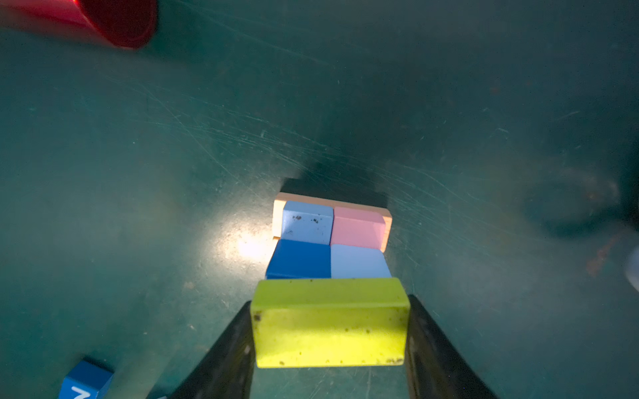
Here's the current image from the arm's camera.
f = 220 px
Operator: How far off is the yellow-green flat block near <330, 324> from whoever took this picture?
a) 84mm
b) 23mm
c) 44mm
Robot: a
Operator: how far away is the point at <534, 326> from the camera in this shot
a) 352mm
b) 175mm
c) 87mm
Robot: b
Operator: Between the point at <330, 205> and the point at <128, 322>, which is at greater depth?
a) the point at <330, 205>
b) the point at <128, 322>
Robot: b
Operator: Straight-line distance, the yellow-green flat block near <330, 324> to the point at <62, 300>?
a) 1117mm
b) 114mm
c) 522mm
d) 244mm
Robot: d
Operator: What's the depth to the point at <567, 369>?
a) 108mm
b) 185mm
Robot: b
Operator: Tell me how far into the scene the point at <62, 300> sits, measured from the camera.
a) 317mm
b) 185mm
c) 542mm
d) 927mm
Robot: b
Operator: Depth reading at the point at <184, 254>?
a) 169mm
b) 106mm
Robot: a
